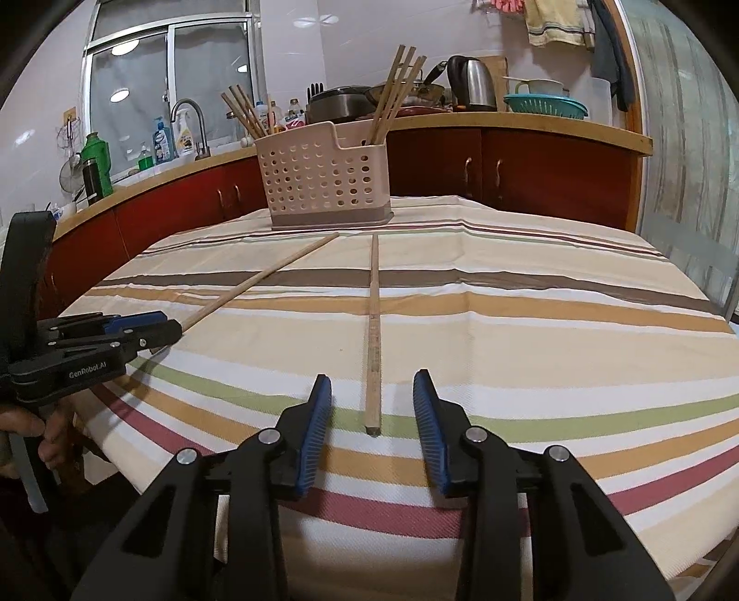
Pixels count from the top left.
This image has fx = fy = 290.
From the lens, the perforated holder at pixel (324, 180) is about 0.34 m away.
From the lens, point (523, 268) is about 0.22 m away.
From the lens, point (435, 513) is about 0.08 m away.
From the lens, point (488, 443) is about 0.07 m away.
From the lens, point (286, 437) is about 0.08 m away.
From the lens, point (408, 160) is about 0.73 m away.
